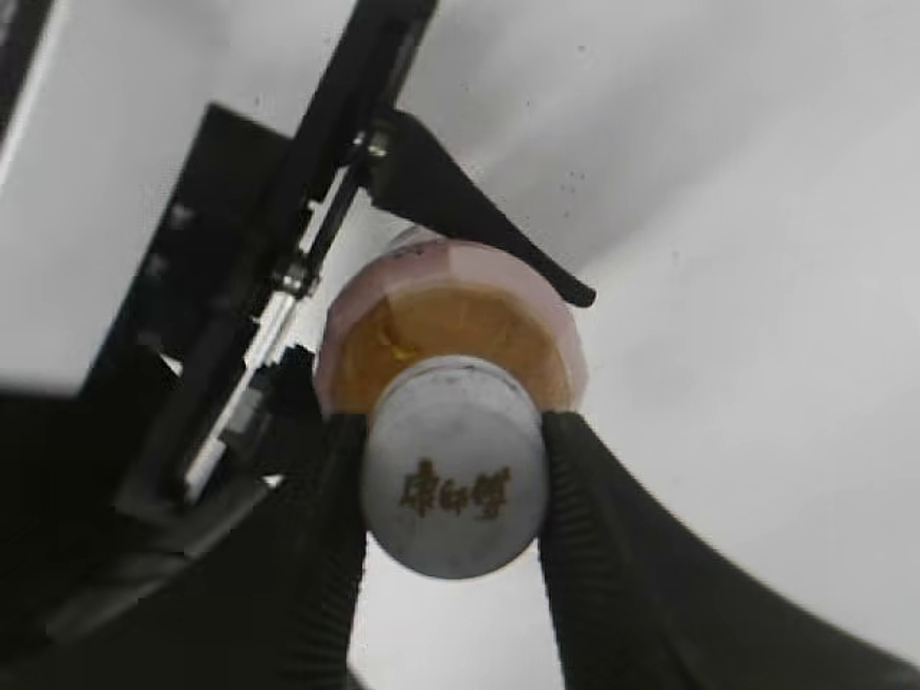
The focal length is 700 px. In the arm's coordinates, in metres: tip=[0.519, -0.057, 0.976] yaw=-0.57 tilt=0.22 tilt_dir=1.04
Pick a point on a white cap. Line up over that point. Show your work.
White cap: pixel (454, 475)
Spot straight below the gripper: (456, 466)
Offset right in the image ≈ 0.000 m
Offset up in the image ≈ 0.008 m
Image right, in the arm's axes = (cos(yaw), sin(yaw)) = (cos(-0.57), sin(-0.57)) = (0.842, -0.540)
Image up, in the arm's axes = (-sin(yaw), cos(yaw)) = (0.540, 0.842)
Move = offset right × image right + offset up × image up = 0.000 × (0.842, -0.540) + 0.008 × (0.540, 0.842) = (0.004, 0.007) m
Goal = tip + move = (0.519, -0.057) + (0.004, 0.007) = (0.523, -0.050) m
Length of the move = √(0.004² + 0.007²) = 0.008 m
Lined up already (within 0.02 m)? 0.008 < 0.02, so yes
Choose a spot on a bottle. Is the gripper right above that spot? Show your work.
Bottle: pixel (452, 344)
Spot straight below the gripper: (456, 466)
Offset right in the image ≈ -0.001 m
Offset up in the image ≈ 0.016 m
Image right, in the arm's axes = (cos(yaw), sin(yaw)) = (cos(-0.57), sin(-0.57)) = (0.842, -0.540)
Image up, in the arm's axes = (-sin(yaw), cos(yaw)) = (0.540, 0.842)
Move = offset right × image right + offset up × image up = -0.001 × (0.842, -0.540) + 0.016 × (0.540, 0.842) = (0.008, 0.014) m
Goal = tip + move = (0.519, -0.057) + (0.008, 0.014) = (0.527, -0.043) m
Length of the move = √(0.008² + 0.014²) = 0.016 m
Lined up (within 0.02 m)? 0.016 < 0.02, so yes
